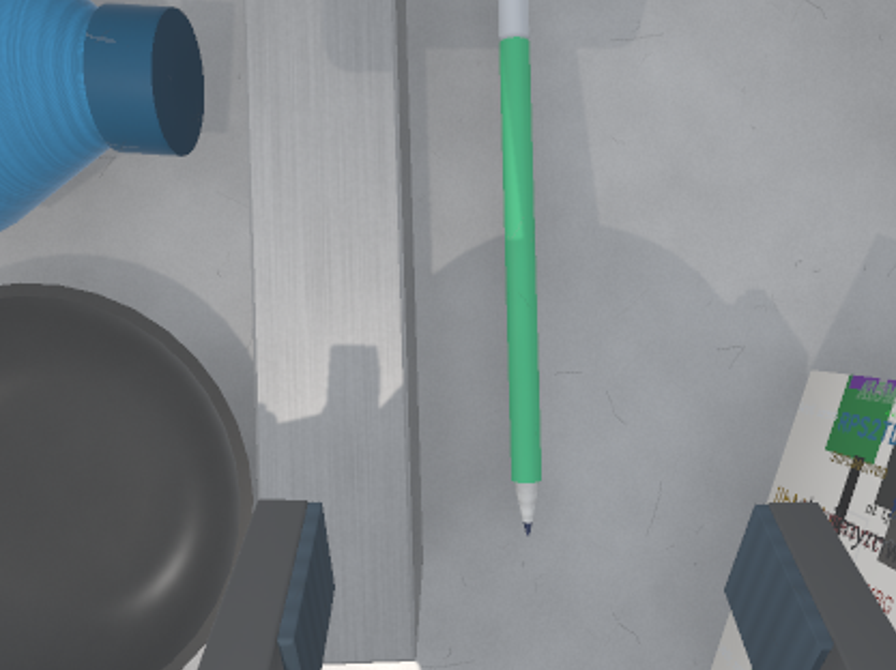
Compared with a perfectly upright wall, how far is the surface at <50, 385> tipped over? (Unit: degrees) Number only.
83
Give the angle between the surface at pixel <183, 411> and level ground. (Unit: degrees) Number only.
35
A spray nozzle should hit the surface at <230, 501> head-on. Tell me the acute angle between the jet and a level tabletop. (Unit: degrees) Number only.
37
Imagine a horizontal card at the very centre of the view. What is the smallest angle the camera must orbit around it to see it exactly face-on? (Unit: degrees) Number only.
1
